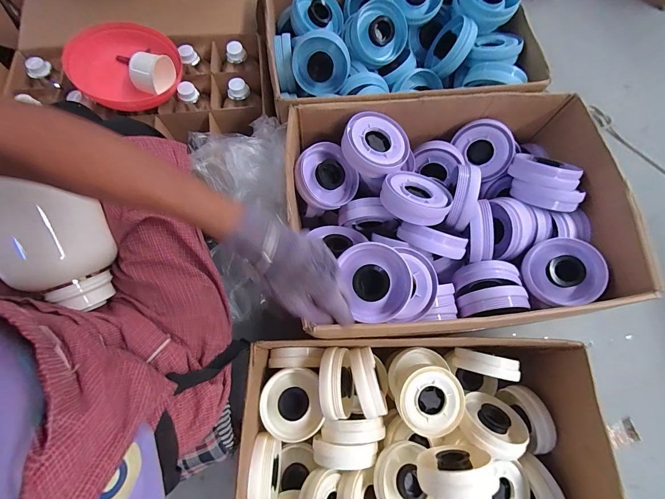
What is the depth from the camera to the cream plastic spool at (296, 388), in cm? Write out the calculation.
Edge pixels: (292, 368), (292, 443)
Actual size across the line of sight ≈ 15.1 cm
Size in the image = 443 − 368 = 75 px
Focal length ≈ 320 px
Depth = focal length × actual size / size in the image = 320 × 15.1 / 75 = 64.4 cm
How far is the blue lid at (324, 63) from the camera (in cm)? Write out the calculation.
Edge pixels: (321, 29), (321, 96)
Actual size across the line of sight ≈ 15.7 cm
Size in the image = 96 − 29 = 67 px
Depth = focal length × actual size / size in the image = 320 × 15.7 / 67 = 75.0 cm
